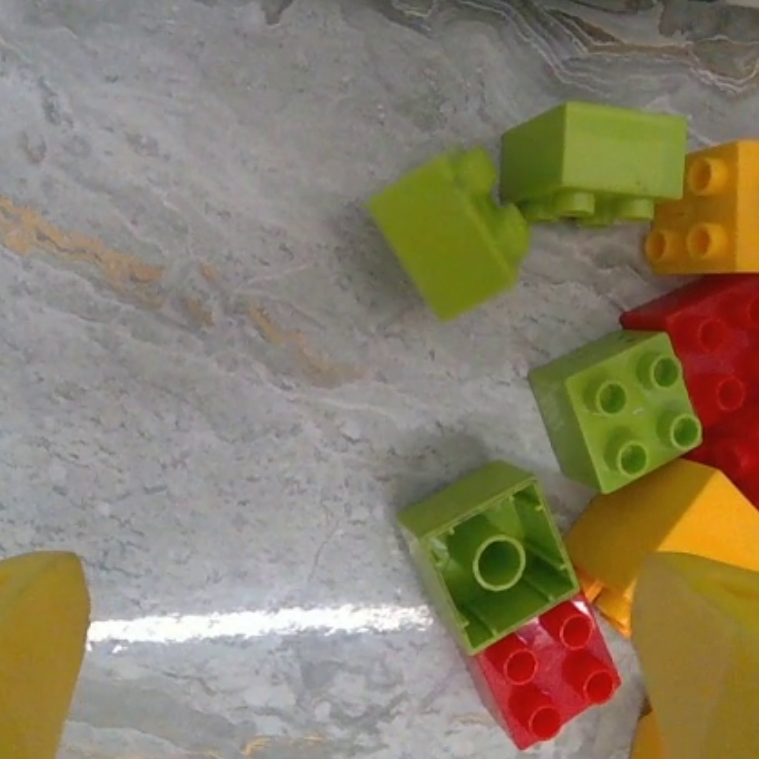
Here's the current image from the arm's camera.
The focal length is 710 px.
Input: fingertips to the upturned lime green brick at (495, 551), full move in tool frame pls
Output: Right 0.033 m, down 0.052 m, forward 0.063 m.
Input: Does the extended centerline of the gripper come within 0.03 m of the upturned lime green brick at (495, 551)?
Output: No.
